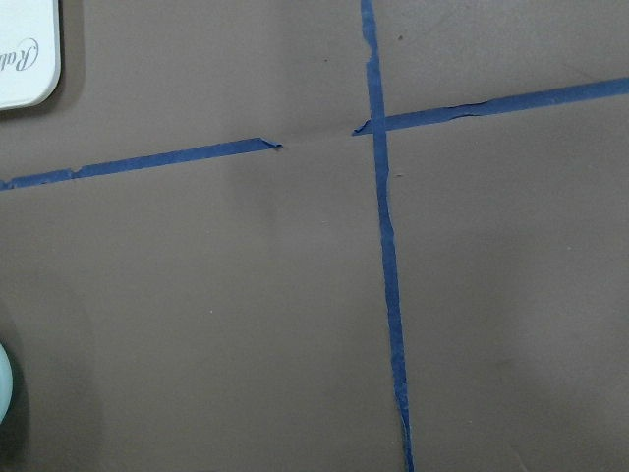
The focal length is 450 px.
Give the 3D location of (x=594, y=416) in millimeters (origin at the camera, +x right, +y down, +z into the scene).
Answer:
(180, 118, 293)

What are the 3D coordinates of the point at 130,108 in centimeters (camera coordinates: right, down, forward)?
(-15.5, -10.5, 37.9)

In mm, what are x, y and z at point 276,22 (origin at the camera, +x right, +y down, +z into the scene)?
(-29, -160, 342)

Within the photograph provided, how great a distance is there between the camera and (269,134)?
34.7 cm

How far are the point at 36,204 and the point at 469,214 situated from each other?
371 millimetres

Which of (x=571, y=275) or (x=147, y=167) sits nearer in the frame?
(x=571, y=275)

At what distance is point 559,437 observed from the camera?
0.981ft

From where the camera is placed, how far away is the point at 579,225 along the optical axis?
291 mm

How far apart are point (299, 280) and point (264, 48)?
7.02 inches

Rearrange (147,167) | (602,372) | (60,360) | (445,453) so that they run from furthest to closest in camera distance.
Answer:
(60,360), (147,167), (445,453), (602,372)

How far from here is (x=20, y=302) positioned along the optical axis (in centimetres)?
41.9

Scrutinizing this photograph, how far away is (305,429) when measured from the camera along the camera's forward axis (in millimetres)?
347

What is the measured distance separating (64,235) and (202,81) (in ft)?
0.610

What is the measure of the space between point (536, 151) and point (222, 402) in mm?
297

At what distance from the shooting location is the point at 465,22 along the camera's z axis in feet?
1.004

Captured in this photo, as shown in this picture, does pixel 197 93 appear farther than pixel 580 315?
Yes

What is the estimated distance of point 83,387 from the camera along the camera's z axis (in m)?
0.403

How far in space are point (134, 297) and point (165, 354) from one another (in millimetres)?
55

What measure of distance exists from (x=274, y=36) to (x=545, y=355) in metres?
0.296

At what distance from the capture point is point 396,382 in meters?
0.327

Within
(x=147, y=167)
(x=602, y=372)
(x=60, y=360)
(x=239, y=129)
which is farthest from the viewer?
(x=60, y=360)

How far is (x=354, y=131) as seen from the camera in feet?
1.079
